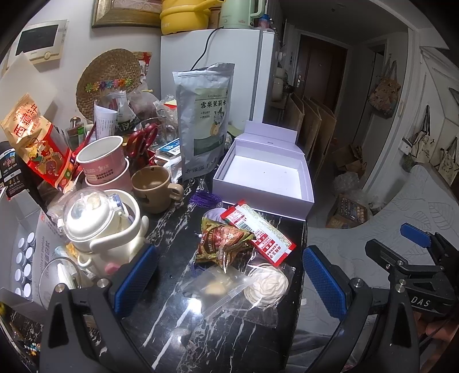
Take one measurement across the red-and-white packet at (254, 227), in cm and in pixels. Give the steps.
Real size ≈ 13.5 cm
Endpoints: (231, 206), (286, 257)
Size in pixels = √((286 - 231)² + (257 - 206)²) = 75 px
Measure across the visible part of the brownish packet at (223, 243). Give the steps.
Real size ≈ 6.1 cm
Endpoints: (217, 264), (229, 225)
Size in pixels = √((229 - 217)² + (264 - 225)²) = 41 px
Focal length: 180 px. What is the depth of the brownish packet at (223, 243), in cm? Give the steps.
Distance = focal length · real size / size in pixels = 180 · 6.1 / 41 = 26.8 cm
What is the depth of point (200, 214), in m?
0.368
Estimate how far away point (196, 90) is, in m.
0.320
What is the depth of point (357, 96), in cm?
193.0
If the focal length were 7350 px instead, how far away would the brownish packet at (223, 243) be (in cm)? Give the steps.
Distance = focal length · real size / size in pixels = 7350 · 6.1 / 41 = 1093.5 cm
